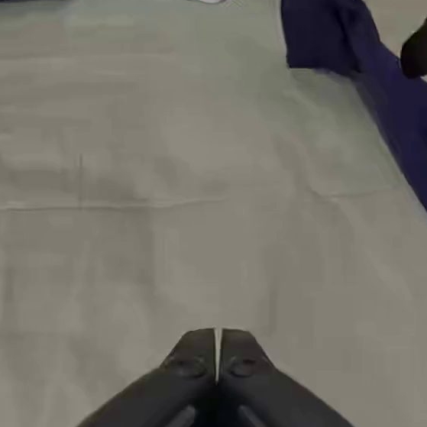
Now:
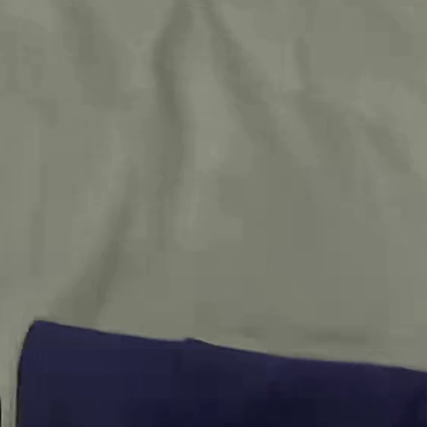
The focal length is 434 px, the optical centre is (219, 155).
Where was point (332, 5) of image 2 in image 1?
[57, 205]
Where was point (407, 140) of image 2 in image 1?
[113, 337]
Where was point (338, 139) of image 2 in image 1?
[31, 355]
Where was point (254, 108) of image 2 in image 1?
out of view
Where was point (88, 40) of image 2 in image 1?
out of view
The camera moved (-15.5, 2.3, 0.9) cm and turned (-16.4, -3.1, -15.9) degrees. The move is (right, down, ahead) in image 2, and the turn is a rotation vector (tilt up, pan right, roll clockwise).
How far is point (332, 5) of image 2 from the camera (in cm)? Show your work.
In image 1: (57, 205)
Lens distortion: too large to triangulate
Estimated depth ≈ 25.7 cm
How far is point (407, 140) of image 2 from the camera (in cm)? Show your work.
In image 1: (113, 337)
Lens distortion: too large to triangulate
Estimated depth ≈ 21.4 cm
